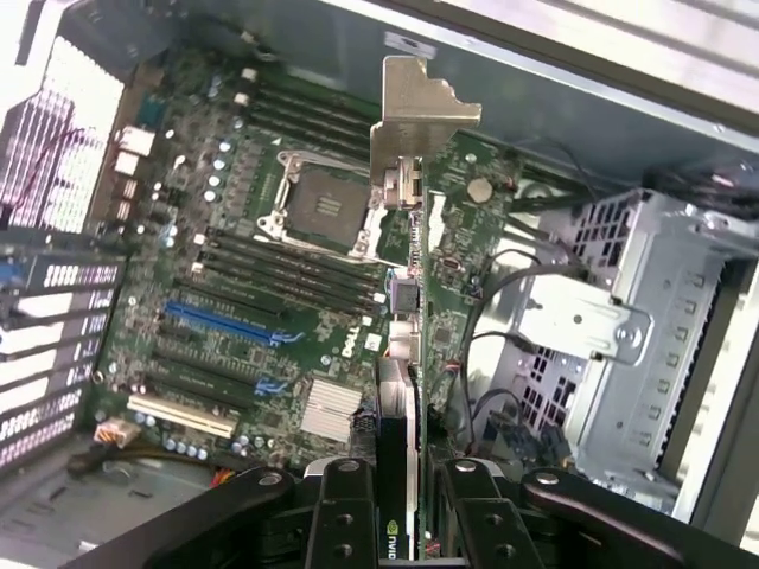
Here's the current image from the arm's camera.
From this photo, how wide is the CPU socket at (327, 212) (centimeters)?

8.6 centimeters

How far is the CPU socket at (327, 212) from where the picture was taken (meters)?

0.379 meters

